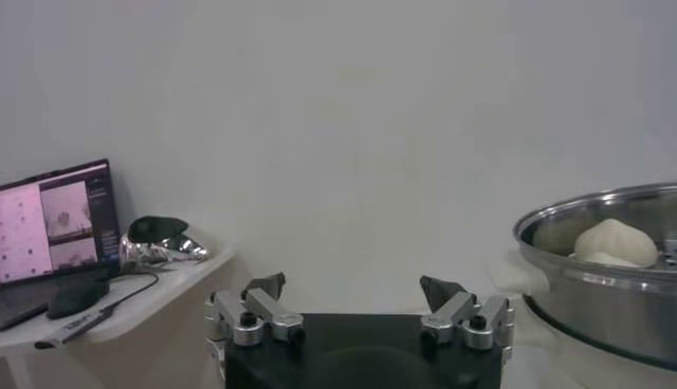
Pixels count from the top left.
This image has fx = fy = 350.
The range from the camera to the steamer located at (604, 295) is 0.26 m.
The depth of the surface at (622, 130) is 0.62 m.
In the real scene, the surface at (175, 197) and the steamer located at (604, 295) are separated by 0.80 m, point to point.
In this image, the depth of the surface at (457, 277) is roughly 0.71 m.
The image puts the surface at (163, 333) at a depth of 0.85 m.
